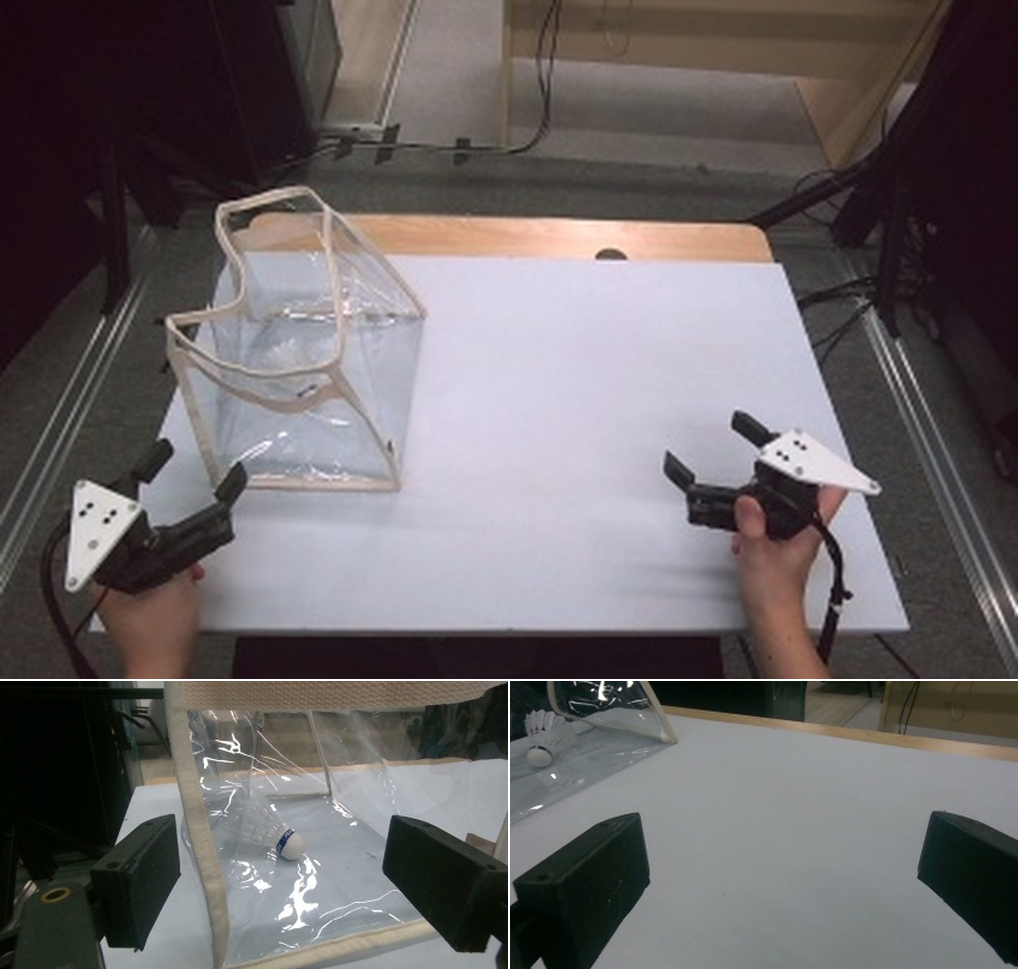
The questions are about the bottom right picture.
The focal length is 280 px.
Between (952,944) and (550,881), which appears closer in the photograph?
(550,881)

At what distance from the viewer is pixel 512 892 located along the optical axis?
0.694 ft

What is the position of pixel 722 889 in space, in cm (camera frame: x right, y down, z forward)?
(-3.0, 4.8, 20.3)

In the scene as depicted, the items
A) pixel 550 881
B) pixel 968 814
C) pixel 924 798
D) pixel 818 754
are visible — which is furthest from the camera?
pixel 818 754

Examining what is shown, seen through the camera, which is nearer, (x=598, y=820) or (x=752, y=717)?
(x=598, y=820)

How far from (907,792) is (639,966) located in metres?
0.283

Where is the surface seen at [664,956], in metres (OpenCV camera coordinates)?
(-0.061, 0.080, 0.166)

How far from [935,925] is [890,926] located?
0.092 ft

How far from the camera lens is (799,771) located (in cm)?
33.5

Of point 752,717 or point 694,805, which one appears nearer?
point 694,805

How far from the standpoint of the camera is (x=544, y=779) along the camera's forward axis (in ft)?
1.179

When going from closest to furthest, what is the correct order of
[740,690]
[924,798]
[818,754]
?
[924,798] < [818,754] < [740,690]

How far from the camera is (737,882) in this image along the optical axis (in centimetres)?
20.8

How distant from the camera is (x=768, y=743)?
1.330 ft

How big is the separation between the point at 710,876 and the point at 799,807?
4.59 inches

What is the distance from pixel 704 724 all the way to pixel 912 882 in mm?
418

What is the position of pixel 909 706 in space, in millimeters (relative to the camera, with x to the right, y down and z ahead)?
(684, -556, 1294)

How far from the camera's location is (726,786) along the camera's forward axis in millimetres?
319

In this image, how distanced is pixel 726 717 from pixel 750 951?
1.664 feet

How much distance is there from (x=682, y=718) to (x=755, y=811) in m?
0.342

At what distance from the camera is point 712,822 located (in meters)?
0.268

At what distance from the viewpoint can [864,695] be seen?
2.997 metres

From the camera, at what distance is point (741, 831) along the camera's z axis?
255 millimetres
